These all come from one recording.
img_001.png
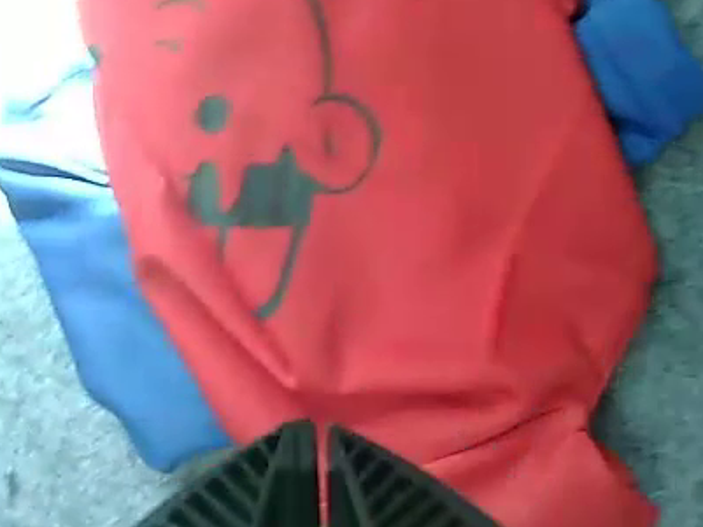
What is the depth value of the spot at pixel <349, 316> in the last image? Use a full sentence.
The spot at pixel <349, 316> in the last image has a depth from the camera of 8.5 in.
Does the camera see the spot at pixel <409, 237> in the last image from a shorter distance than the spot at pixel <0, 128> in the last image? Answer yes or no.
yes
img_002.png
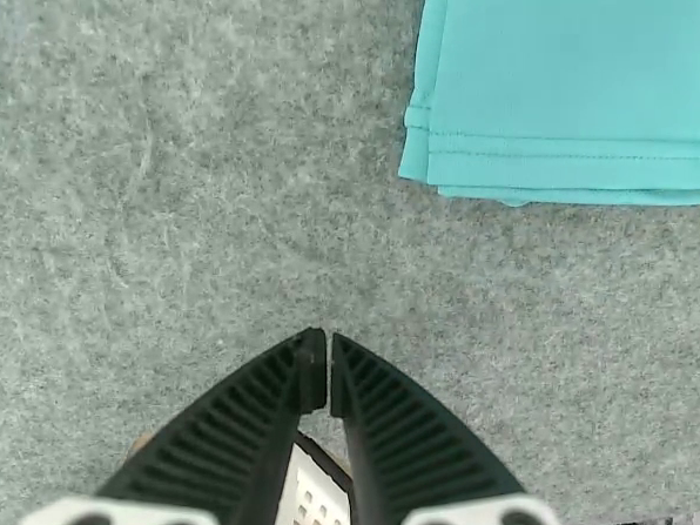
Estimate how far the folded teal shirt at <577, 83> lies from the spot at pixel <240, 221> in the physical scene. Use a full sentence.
The spot at pixel <240, 221> and the folded teal shirt at <577, 83> sit about 5.6 in from each other.
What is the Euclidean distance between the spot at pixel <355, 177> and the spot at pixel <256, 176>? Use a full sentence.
The distance separating the spot at pixel <355, 177> and the spot at pixel <256, 176> is roughly 1.6 in.
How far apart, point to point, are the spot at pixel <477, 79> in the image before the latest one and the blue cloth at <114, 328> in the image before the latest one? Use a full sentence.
Going straight from the spot at pixel <477, 79> in the image before the latest one to the blue cloth at <114, 328> in the image before the latest one covers 5.1 in.
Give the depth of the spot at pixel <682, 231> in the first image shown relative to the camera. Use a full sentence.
The z-distance from the camera to the spot at pixel <682, 231> in the first image shown is 9.2 in.
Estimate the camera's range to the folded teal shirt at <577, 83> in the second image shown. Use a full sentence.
The range from the camera to the folded teal shirt at <577, 83> in the second image shown is 7.3 in.
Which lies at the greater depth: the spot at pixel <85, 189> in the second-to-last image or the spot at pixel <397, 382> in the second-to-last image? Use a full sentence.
In terms of distance to the camera, between the spot at pixel <85, 189> in the second-to-last image and the spot at pixel <397, 382> in the second-to-last image the larger belongs to the spot at pixel <85, 189> in the second-to-last image.
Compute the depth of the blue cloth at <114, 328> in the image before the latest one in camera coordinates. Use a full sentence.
The distance from the camera to the blue cloth at <114, 328> in the image before the latest one comes out to 9.5 in.
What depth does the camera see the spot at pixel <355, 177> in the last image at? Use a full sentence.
The camera depth at the spot at pixel <355, 177> in the last image is 8.8 in.
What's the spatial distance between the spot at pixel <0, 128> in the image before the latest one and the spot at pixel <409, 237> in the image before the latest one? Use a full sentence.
Going straight from the spot at pixel <0, 128> in the image before the latest one to the spot at pixel <409, 237> in the image before the latest one covers 5.4 in.
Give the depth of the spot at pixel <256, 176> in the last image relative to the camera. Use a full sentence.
The spot at pixel <256, 176> in the last image has a depth from the camera of 8.8 in.
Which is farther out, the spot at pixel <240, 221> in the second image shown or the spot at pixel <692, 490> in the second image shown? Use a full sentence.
Comparing the spot at pixel <692, 490> in the second image shown and the spot at pixel <240, 221> in the second image shown, the more distant object is the spot at pixel <692, 490> in the second image shown.
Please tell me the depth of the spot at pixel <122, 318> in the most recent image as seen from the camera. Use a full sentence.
In camera coordinates, the spot at pixel <122, 318> in the most recent image has a depth of 9.5 in.
